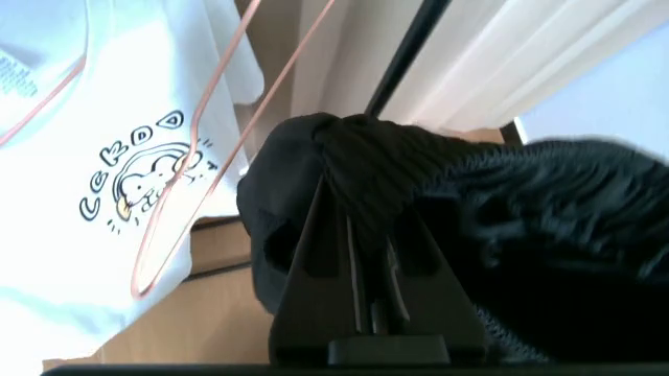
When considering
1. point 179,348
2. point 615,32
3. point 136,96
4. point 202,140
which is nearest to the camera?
point 136,96

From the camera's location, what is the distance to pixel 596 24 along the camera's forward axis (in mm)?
848

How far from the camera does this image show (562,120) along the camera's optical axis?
1.243 metres

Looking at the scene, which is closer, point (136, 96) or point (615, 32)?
point (136, 96)

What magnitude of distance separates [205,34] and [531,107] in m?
1.331

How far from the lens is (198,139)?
1.653 feet

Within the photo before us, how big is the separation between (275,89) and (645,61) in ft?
3.433

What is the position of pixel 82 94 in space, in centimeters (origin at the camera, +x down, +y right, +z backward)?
(-8.1, -21.8, -29.5)

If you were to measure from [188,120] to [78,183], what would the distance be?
0.494ft

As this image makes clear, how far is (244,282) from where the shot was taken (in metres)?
1.164

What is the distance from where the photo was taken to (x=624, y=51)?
1011mm

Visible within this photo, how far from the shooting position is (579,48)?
95.3cm

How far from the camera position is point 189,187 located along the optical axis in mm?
623

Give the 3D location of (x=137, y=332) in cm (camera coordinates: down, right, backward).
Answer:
(45.6, -61.2, -106.4)

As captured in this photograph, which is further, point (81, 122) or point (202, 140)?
point (202, 140)

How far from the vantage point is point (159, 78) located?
0.374 metres

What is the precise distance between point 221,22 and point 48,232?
0.983 ft

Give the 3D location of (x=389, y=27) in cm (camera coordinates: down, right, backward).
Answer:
(-32.1, 11.4, -68.3)

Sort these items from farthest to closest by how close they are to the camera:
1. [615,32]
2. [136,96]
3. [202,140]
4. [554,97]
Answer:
[554,97] > [615,32] > [202,140] > [136,96]

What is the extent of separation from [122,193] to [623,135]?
134.4cm

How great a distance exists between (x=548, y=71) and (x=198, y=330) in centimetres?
137.4

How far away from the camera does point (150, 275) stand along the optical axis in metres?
0.602

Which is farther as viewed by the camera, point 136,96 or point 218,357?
point 218,357
